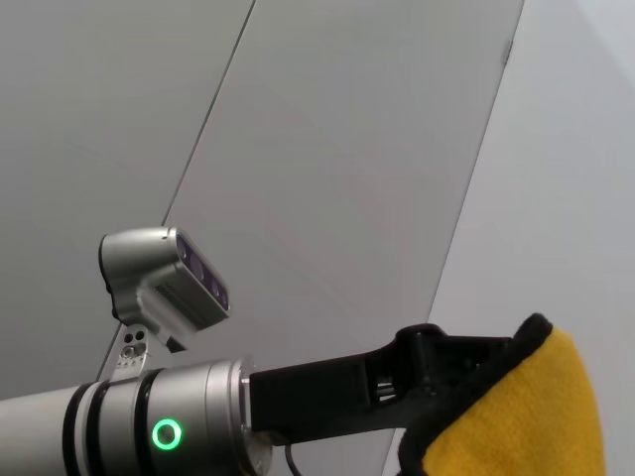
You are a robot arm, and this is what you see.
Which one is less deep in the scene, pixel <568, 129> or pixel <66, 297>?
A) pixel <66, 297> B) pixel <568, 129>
A
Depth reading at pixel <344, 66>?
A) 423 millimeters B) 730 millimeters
B
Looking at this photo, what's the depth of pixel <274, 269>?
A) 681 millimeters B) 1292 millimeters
A
